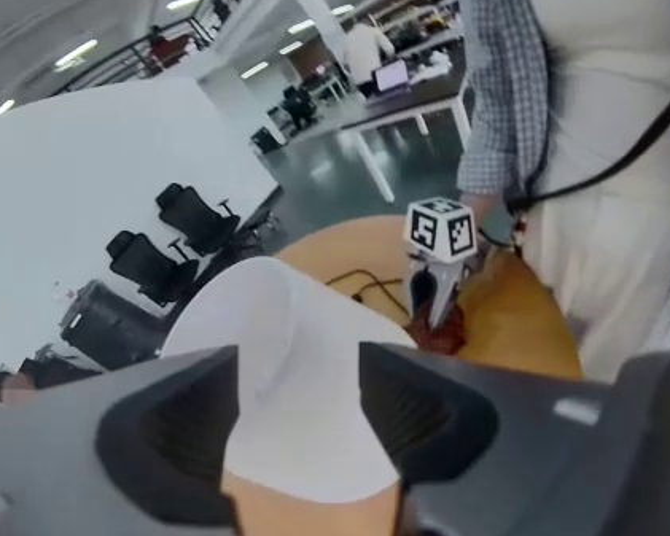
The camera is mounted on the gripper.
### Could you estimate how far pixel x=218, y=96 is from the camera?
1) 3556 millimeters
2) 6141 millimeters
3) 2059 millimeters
1

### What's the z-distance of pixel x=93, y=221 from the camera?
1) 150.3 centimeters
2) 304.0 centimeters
1

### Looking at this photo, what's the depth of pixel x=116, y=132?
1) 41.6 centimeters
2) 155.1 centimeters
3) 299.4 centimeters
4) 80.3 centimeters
2

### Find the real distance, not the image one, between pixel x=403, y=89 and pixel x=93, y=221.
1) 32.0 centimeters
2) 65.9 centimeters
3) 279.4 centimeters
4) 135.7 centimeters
3

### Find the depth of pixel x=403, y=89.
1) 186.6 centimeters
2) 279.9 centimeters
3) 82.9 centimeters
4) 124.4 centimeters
4

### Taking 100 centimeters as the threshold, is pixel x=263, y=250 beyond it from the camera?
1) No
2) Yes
2

